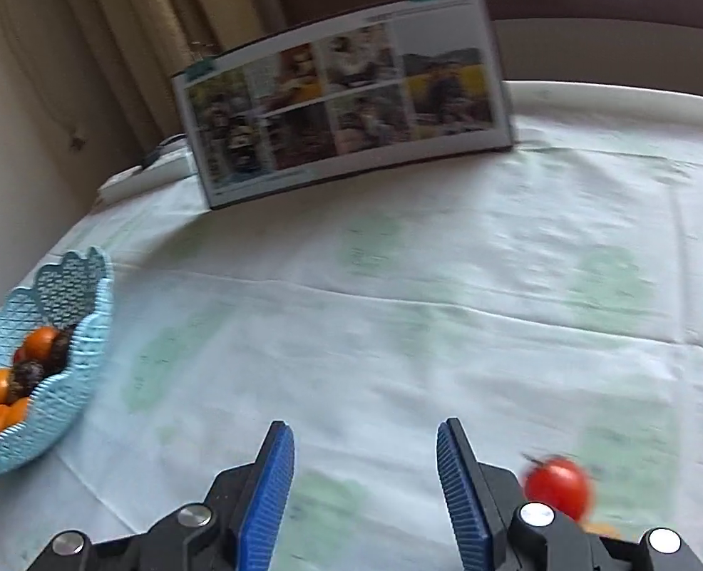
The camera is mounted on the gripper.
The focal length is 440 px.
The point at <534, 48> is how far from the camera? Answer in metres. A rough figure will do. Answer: 0.57m.
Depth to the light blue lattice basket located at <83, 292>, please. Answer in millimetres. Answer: 323mm.
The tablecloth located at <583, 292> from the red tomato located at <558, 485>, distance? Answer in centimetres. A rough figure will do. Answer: 12cm.
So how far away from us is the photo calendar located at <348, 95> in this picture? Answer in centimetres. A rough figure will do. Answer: 35cm.
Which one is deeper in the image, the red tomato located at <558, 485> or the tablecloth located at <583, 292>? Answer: The tablecloth.
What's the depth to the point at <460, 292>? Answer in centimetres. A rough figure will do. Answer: 23cm.
